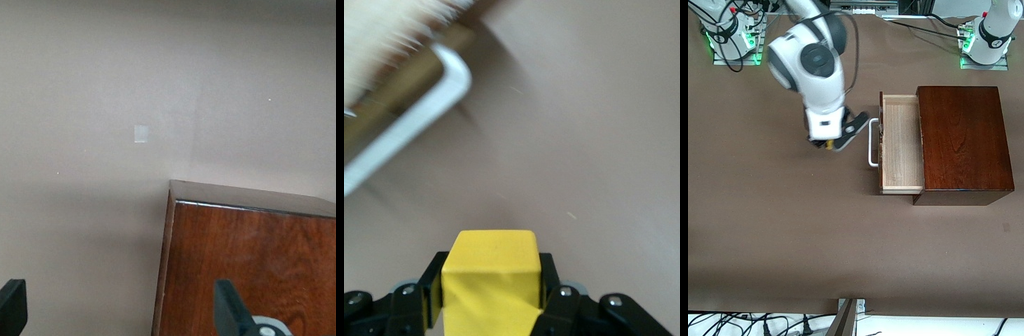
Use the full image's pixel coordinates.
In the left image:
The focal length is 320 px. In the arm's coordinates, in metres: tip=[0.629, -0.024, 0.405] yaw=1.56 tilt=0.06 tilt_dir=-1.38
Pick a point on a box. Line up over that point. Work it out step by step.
Box: at (278, 275)
Going straight down, the gripper lands at: (149, 182)
Error right in the image ≈ 0.154 m
Error up in the image ≈ -0.079 m
Image right, in the arm's axes = (cos(yaw), sin(yaw)) = (cos(1.56), sin(1.56)) = (0.011, 1.000)
Image up, in the arm's axes = (-sin(yaw), cos(yaw)) = (-1.000, 0.011)
Move = error right · image right + error up · image up = 0.154 · (0.011, 1.000) + (-0.079) · (-1.000, 0.011) = (0.081, 0.153) m
New position = tip + move = (0.629, -0.024) + (0.081, 0.153) = (0.710, 0.129) m
Distance to move = √(0.081² + 0.153²) = 0.173 m
Already lined up (within 0.02 m)? 0.173 ≥ 0.02, so no
